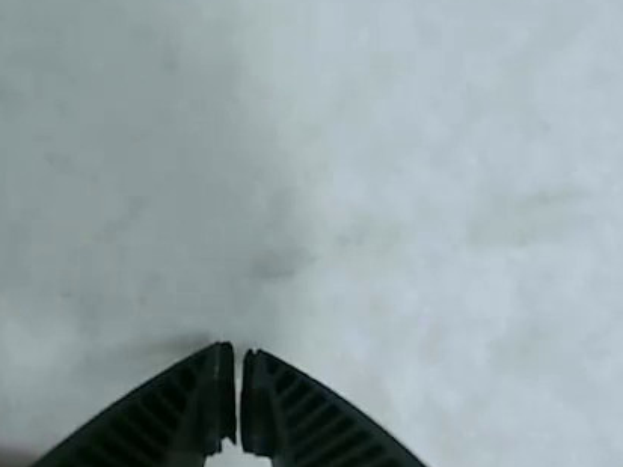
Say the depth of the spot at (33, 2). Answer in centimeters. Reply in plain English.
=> The z-distance from the camera to the spot at (33, 2) is 12.0 centimeters.
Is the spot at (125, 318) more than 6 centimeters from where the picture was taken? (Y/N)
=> Y
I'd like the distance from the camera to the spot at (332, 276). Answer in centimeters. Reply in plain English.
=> The spot at (332, 276) sits 13.4 centimeters from the camera.
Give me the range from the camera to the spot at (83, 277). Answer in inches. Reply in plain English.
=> The depth of the spot at (83, 277) is 5.3 inches.
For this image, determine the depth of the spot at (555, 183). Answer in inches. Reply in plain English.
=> The z-distance from the camera to the spot at (555, 183) is 5.1 inches.
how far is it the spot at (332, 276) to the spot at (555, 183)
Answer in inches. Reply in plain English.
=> Measured in 3D, the distance from the spot at (332, 276) to the spot at (555, 183) is 1.7 inches.
